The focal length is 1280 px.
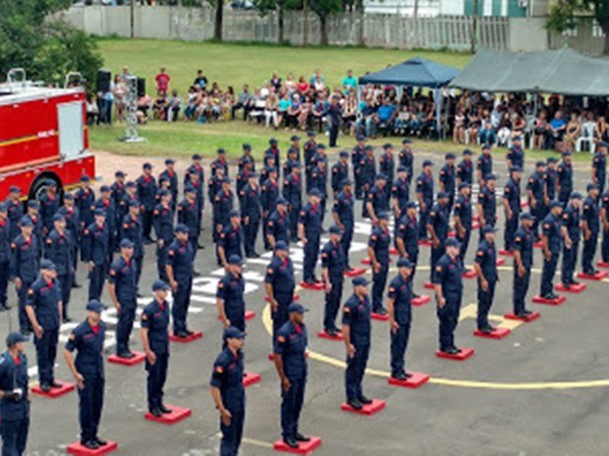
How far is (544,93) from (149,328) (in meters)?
24.6

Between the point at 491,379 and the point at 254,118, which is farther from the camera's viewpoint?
the point at 254,118

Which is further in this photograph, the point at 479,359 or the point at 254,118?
the point at 254,118

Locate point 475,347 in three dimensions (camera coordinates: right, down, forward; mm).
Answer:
(2683, 1880, 20151)

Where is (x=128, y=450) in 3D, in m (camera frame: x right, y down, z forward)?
(-2.17, 2.75, 15.76)

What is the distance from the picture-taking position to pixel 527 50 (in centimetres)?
6605

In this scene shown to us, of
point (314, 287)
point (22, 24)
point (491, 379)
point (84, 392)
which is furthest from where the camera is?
point (22, 24)

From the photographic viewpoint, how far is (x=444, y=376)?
18.7 meters

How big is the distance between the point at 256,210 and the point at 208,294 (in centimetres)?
336

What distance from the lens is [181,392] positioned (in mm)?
17821

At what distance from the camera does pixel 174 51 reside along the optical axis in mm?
66470

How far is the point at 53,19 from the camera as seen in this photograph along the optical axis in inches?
1704

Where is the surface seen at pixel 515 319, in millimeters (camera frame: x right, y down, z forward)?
(3562, 1546, 21633)

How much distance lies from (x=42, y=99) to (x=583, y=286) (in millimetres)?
13103

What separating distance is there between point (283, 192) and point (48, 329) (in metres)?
10.6

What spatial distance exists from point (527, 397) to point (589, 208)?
755 cm

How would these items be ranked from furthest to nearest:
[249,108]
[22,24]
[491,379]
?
[249,108] > [22,24] > [491,379]

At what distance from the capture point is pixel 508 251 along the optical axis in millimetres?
26549

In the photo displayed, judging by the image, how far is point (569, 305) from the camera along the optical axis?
22759mm

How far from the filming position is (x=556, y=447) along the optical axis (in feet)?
52.4

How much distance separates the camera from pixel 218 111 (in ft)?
149

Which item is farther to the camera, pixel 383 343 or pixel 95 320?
pixel 383 343

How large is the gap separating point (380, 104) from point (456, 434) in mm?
26423
